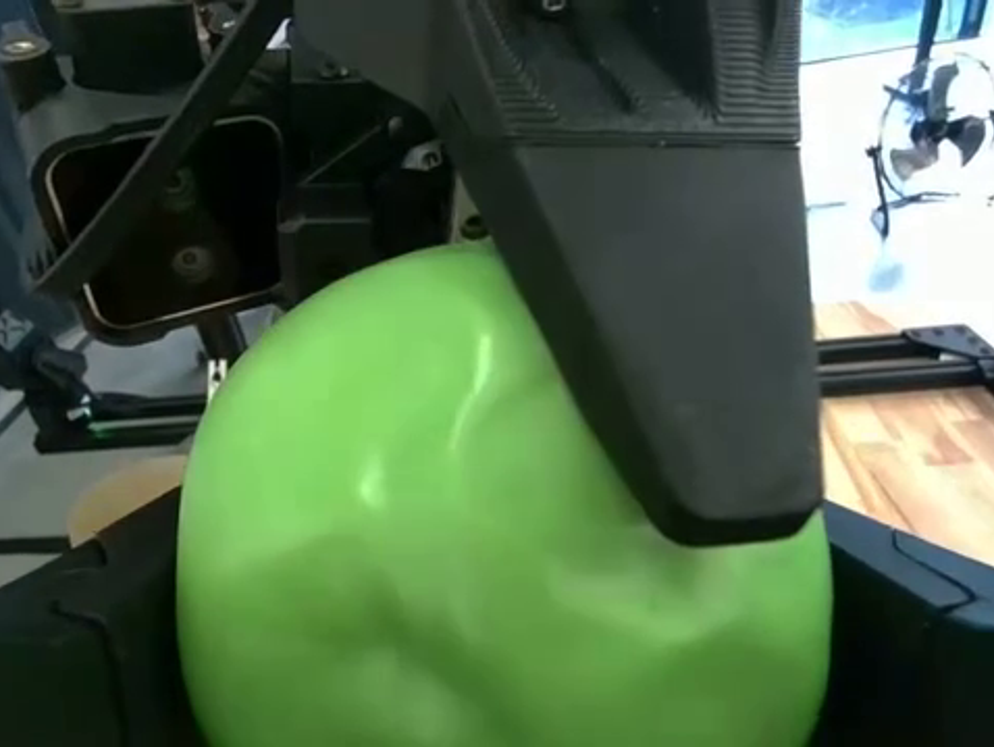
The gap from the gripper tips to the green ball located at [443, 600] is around 48 mm.
